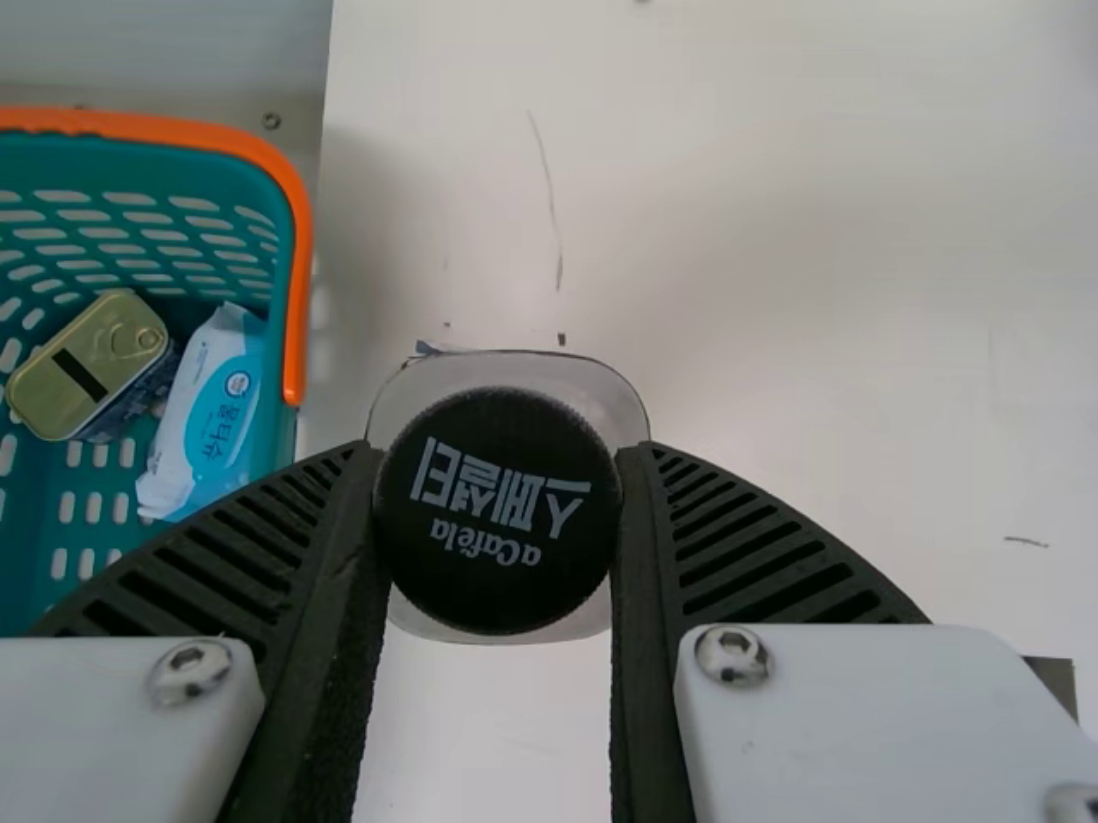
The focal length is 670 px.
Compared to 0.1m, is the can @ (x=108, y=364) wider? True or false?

False.

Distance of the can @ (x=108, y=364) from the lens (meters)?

0.416m.

